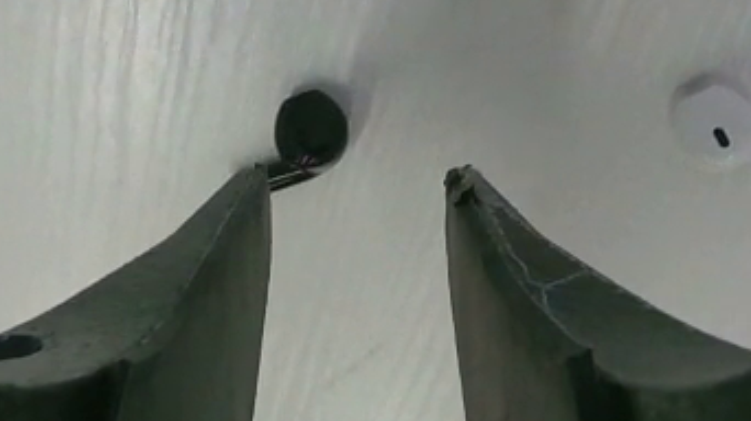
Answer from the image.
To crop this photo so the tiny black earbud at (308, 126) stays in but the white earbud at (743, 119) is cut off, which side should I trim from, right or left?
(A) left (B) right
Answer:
(B) right
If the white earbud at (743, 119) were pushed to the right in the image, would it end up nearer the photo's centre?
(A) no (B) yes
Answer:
(A) no
